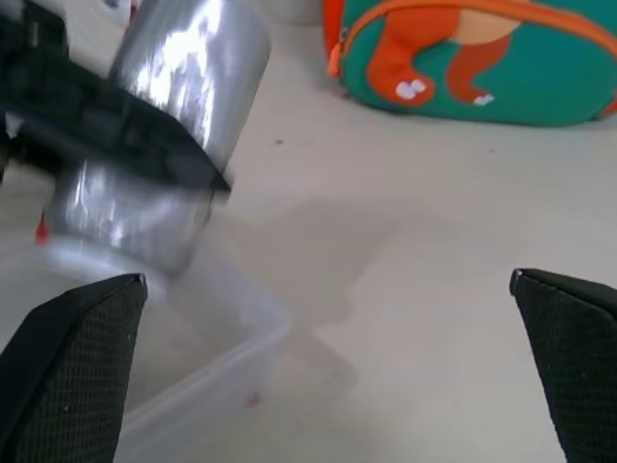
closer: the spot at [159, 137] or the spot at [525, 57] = spot at [159, 137]
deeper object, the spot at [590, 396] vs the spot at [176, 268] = spot at [176, 268]
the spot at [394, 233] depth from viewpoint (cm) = 30.7
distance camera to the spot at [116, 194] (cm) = 16.8
